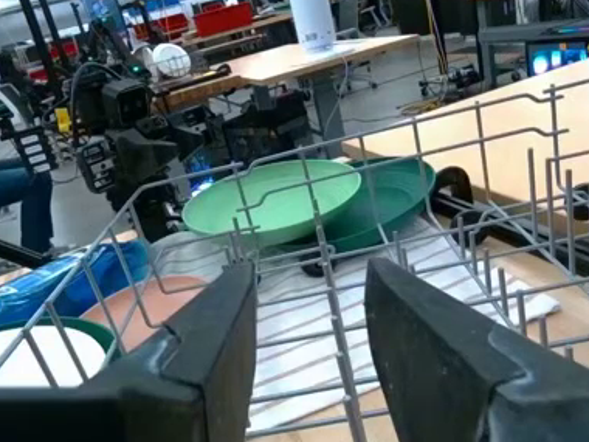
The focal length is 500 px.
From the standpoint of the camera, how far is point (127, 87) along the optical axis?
60.3 centimetres

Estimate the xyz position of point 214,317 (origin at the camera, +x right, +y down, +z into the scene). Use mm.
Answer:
(-12, 15, 77)

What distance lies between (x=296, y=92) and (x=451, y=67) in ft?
6.920

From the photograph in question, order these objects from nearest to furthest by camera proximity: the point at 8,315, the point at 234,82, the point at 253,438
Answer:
the point at 253,438
the point at 8,315
the point at 234,82

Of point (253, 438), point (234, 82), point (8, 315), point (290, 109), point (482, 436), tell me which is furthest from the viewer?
point (290, 109)

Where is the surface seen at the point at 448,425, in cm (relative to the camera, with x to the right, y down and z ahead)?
(2.2, 2.9, 7.4)

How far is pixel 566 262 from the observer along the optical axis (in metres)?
0.526

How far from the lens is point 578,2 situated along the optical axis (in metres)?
3.187

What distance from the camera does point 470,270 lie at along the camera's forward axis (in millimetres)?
534

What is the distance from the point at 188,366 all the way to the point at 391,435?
358mm

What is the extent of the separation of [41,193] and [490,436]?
2582 mm

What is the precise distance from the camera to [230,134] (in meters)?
2.884

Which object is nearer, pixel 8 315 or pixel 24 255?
pixel 8 315

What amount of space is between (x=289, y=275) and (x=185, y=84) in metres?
1.959

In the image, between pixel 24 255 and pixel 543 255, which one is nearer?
pixel 543 255

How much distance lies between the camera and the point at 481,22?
3.578 meters

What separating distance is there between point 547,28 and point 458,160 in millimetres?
2768

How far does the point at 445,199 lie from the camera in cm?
69.5

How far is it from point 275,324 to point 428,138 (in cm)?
63.0

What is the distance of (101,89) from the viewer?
62.9 cm

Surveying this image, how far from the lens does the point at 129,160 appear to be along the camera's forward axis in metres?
0.575

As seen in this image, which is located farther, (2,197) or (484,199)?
(2,197)

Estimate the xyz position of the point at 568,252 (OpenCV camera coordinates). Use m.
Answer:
(0.279, 0.031, 0.532)
